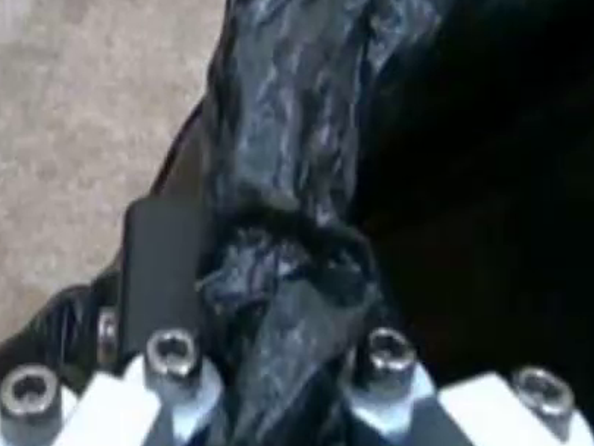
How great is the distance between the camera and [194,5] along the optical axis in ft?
2.281

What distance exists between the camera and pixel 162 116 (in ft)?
1.963

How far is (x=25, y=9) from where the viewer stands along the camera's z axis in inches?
24.14

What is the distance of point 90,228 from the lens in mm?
513

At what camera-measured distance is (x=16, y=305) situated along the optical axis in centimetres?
45.9
